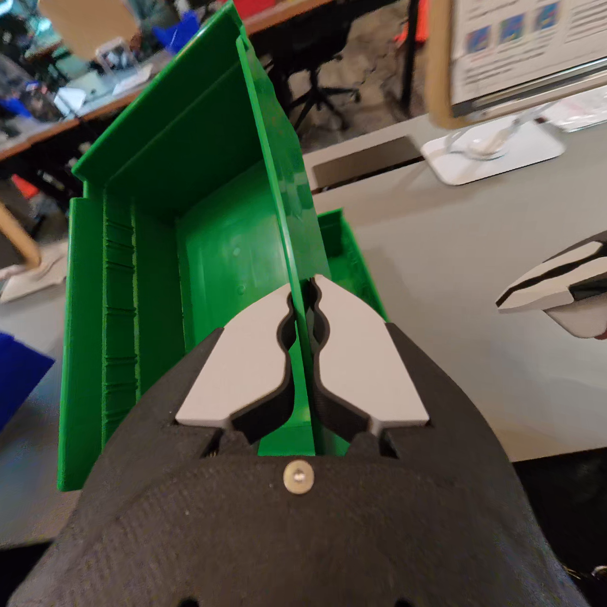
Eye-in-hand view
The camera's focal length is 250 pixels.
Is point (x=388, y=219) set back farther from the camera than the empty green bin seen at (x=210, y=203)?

Yep.

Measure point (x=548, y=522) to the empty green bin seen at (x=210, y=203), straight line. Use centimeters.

55.5 cm.

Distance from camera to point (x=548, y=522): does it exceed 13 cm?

Yep.

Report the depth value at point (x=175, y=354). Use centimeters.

26.9 cm.

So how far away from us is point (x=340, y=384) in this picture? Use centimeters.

7.3 cm.

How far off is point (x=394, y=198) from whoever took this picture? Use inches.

21.8 in.

